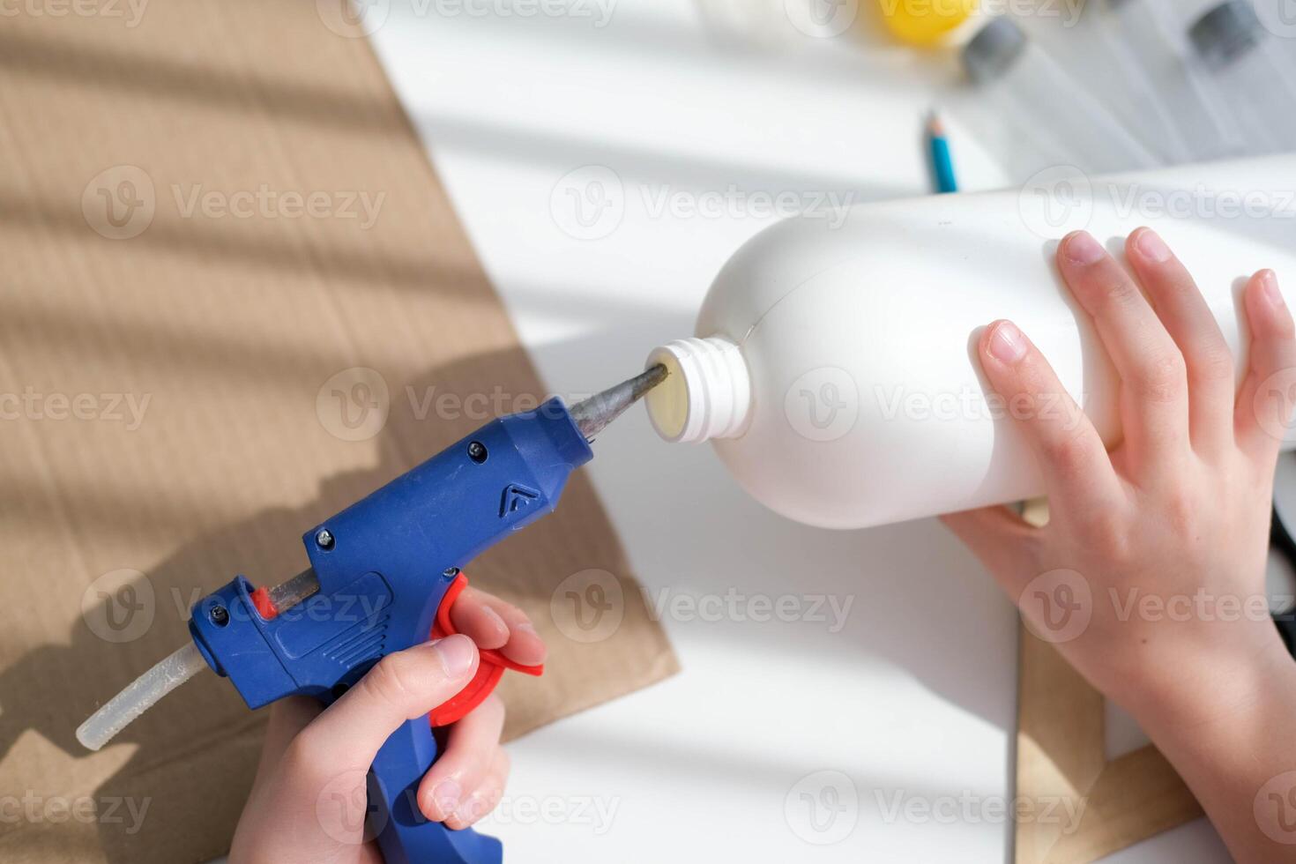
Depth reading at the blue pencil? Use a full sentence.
The estimated depth of the blue pencil from the camera is 45.8 cm.
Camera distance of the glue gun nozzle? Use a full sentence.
The photo places the glue gun nozzle at a depth of 33.3 cm.
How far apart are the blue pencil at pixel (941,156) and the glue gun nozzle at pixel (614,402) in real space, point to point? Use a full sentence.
From the blue pencil at pixel (941,156) to the glue gun nozzle at pixel (614,402) it is 18.6 cm.
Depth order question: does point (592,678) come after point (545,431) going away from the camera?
yes
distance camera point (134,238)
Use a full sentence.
Point (134,238) has a depth from the camera of 41.5 cm.
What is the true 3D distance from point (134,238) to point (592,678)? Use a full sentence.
Between point (134,238) and point (592,678), the distance is 19.2 cm.
